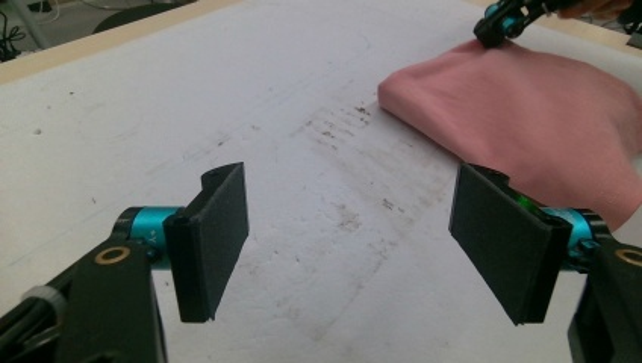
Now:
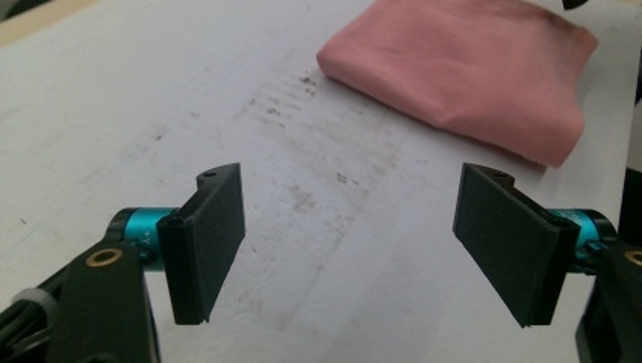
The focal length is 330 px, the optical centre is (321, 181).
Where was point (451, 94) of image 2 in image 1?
[504, 139]
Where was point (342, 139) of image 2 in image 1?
[392, 168]
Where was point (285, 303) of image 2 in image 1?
[322, 315]
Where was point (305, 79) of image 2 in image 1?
[360, 109]
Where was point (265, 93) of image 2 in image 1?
[322, 116]
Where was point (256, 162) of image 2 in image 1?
[307, 178]
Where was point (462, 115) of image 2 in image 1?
[514, 160]
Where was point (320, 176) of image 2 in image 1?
[367, 199]
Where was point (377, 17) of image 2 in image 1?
[436, 60]
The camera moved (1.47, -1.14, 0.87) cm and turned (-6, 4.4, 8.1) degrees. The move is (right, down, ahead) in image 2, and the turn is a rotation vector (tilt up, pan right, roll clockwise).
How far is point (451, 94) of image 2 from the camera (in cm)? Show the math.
Same point in image 1: (504, 139)
Lens distortion: small
With the camera's turn undone = (504, 139) rotated by (6, -4.4, -8.1) degrees = (466, 82)
Parallax in x = 466 - 451 = 15 px
Pixels from centre = 466 - 321 = 145 px
Depth = (focal length × move right - pixels from centre × move ahead) / parallax = (330 × 1.47 - 145 × 0.87) / 15 = (485.1 - 126.15) / 15 = 358.95 / 15 = 23.9 cm
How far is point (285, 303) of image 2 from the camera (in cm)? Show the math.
Same point in image 1: (322, 315)
Lens distortion: small
With the camera's turn undone = (322, 315) rotated by (6, -4.4, -8.1) degrees = (313, 277)
Parallax in x = 313 - 285 = 28 px
Pixels from centre = 313 - 321 = -8 px
Depth = (focal length × move right - pixels from centre × move ahead) / parallax = (330 × 1.47 - (-8) × 0.87) / 28 = (485.1 - (-6.96)) / 28 = 492.06 / 28 = 17.6 cm
